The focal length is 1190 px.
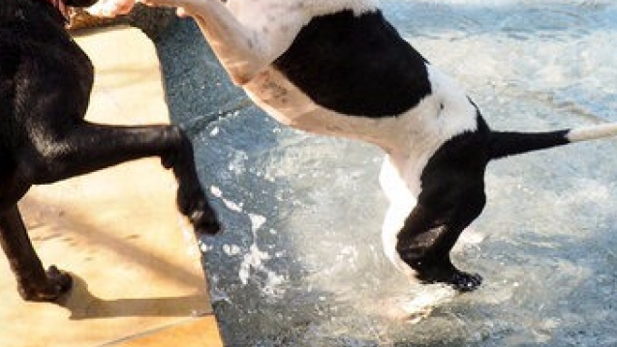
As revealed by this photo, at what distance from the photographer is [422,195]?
4428 mm

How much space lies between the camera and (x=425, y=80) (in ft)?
14.2

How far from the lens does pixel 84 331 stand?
3.93 metres

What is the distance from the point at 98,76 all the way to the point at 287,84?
54.1 inches

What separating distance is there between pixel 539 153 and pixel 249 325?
2.06 meters

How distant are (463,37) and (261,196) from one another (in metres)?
2.03

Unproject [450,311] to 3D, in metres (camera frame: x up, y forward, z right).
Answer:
(-0.56, 4.89, 0.58)

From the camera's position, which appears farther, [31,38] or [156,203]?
[156,203]

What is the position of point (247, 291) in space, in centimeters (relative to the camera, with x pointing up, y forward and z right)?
(-48, 486, -25)

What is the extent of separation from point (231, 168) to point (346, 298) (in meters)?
1.04

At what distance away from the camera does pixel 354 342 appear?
15.3 ft

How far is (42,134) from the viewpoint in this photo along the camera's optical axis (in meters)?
3.22

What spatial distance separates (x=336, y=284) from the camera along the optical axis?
4988 millimetres

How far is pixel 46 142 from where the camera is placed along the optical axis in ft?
10.5

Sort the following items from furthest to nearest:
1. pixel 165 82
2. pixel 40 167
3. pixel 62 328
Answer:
pixel 165 82, pixel 62 328, pixel 40 167

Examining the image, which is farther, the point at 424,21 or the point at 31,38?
the point at 424,21

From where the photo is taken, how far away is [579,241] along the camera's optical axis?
5.40 m

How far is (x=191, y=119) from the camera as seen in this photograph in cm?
593

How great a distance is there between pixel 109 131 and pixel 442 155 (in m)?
1.51

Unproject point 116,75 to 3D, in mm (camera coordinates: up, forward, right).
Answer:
(430, 5213, -842)

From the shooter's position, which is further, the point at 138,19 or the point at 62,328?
the point at 138,19

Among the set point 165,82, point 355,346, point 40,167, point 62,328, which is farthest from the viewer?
point 165,82

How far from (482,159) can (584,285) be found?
102 centimetres
